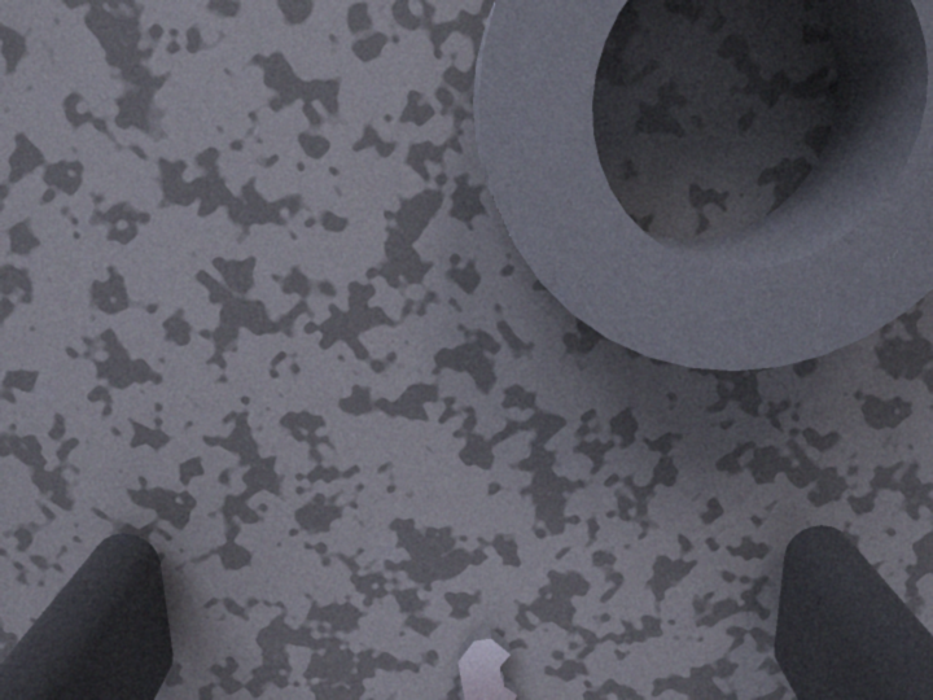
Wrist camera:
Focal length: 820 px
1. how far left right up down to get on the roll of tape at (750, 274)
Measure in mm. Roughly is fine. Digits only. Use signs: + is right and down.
[28, -48]
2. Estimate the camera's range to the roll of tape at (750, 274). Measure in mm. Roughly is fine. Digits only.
83
